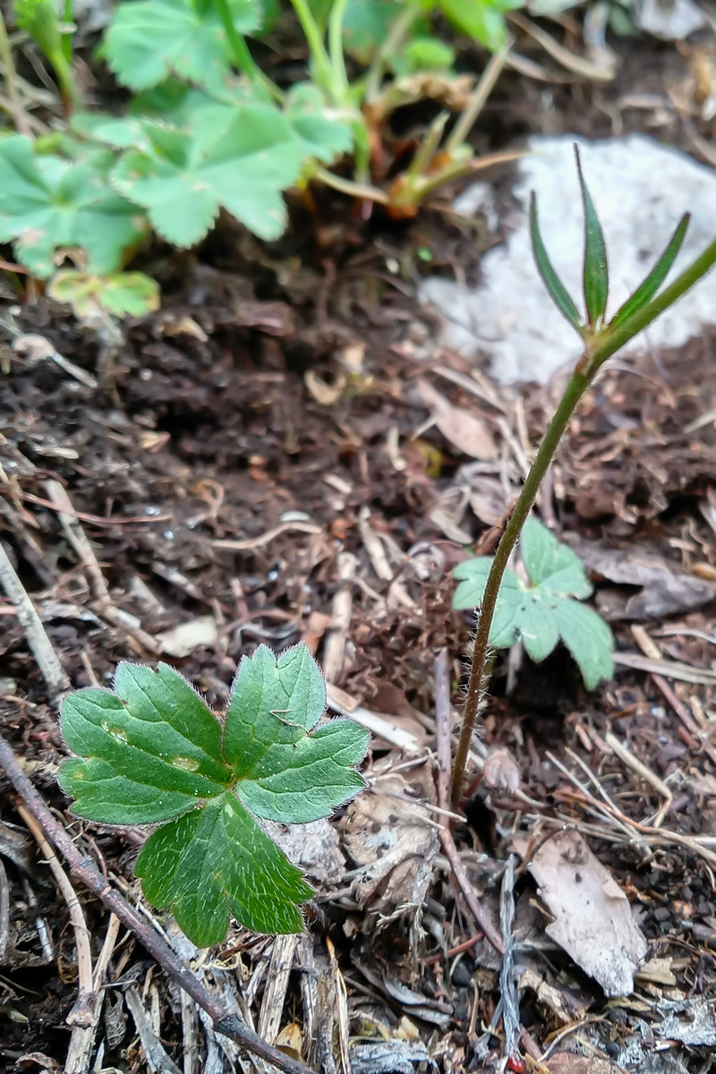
> Which of these is closer to the viewer: the green lobed leaf near <214, 783> or the forked leaf tip near <592, 252>?
the forked leaf tip
> narrower than 100mm, the green lobed leaf near <214, 783>? Reply YES or NO.
YES
> How wide is the pale dry leaf fragment near <587, 912>, so I know how far to open the claw? No need to be exact.
14mm
> How long is the forked leaf tip near <592, 252> in actual size? No need to be exact.
21mm
